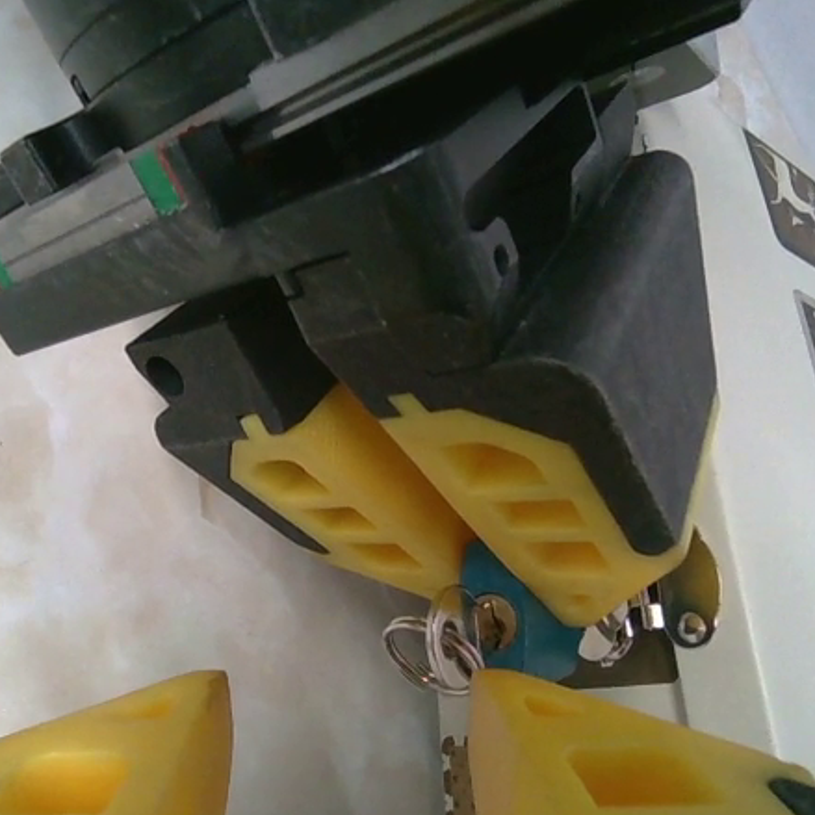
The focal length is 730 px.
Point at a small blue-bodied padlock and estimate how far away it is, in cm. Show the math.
Pixel: (543, 646)
Edges: (460, 584), (566, 675)
Size in the image = √((566 - 460)² + (675 - 584)²) = 140 px
Real size ≈ 2.3 cm
Depth = focal length × real size / size in the image = 730 × 2.3 / 140 = 12.0 cm
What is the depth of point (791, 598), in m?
0.142
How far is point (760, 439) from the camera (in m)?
0.157
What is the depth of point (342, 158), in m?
0.079
